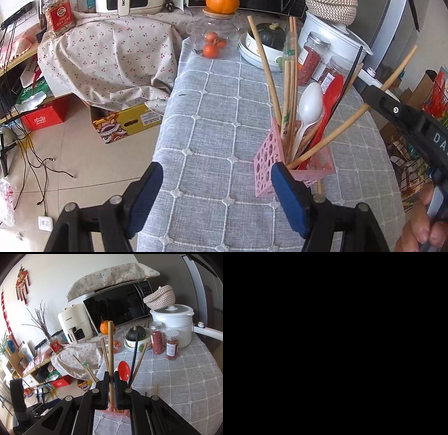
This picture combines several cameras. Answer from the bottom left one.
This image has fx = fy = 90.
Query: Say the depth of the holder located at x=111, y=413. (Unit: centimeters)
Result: Roughly 15 centimeters from the viewpoint.
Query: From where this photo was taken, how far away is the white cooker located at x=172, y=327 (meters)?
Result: Roughly 0.29 meters.
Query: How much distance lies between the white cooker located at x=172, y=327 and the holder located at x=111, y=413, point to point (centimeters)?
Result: I'd say 37 centimeters.
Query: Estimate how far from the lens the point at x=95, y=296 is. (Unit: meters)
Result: 0.45 meters or so.
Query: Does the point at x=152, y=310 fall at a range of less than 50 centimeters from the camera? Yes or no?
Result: yes
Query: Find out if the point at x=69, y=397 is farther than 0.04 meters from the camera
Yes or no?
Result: yes
